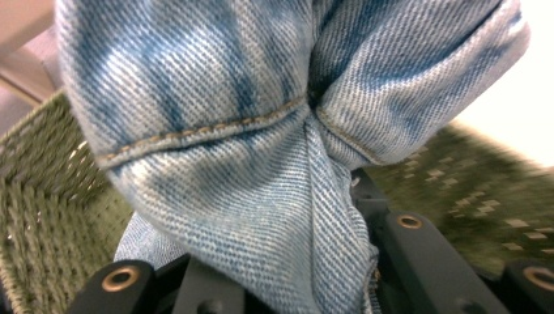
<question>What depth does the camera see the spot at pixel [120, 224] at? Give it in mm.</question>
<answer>approx. 305 mm</answer>
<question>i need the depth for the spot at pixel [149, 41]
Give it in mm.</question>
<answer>approx. 55 mm</answer>
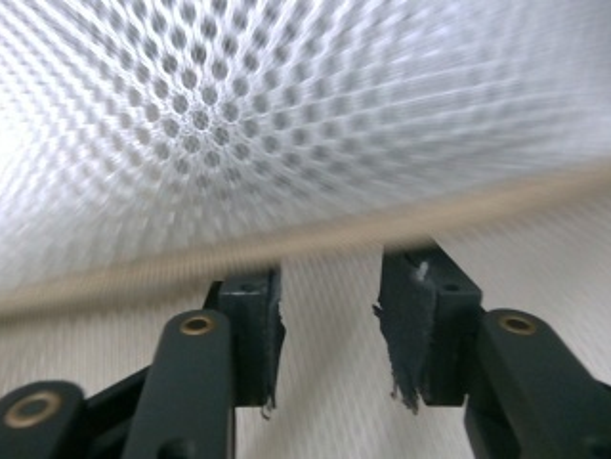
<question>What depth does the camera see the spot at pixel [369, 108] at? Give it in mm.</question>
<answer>approx. 120 mm</answer>
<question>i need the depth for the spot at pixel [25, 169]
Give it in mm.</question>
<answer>approx. 129 mm</answer>
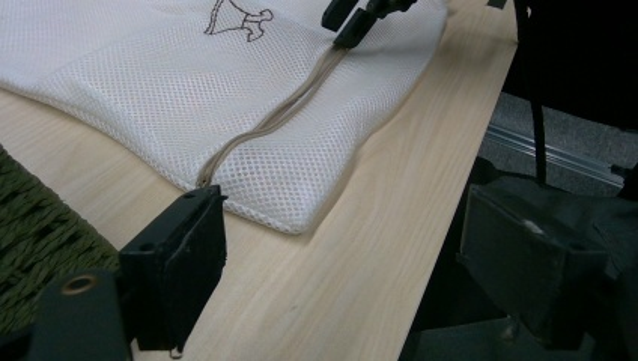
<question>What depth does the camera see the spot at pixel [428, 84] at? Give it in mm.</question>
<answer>approx. 309 mm</answer>
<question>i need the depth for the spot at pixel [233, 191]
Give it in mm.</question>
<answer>approx. 212 mm</answer>
